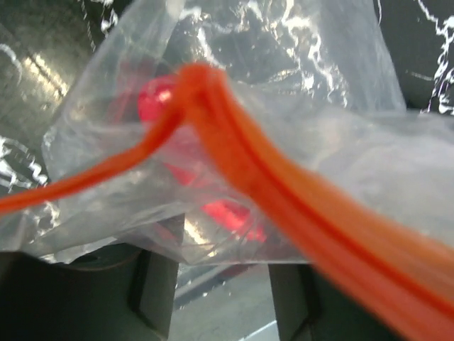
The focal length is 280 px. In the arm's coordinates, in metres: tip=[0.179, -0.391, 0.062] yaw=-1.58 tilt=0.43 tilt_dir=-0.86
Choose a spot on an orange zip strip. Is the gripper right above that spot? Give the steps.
Orange zip strip: pixel (303, 206)
Going straight down, the gripper lands at: (201, 164)
Offset right in the image ≈ 0.027 m
Offset up in the image ≈ 0.019 m (measured parallel to the ground, though from here the point appears below the landing spot)
Image right, in the arm's axes = (cos(yaw), sin(yaw)) = (cos(-1.58), sin(-1.58)) = (-0.009, -1.000)
Image up, in the arm's axes = (-sin(yaw), cos(yaw)) = (1.000, -0.009)
Move = offset right * image right + offset up * image up = 0.027 * (-0.009, -1.000) + 0.019 * (1.000, -0.009) = (0.019, -0.027) m
Target = tip + move = (0.179, -0.391) + (0.019, -0.027) = (0.198, -0.418) m
Distance to move = sqrt(0.019^2 + (-0.027)^2) = 0.033 m
Lined up (within 0.02 m)? 0.033 >= 0.02, so no
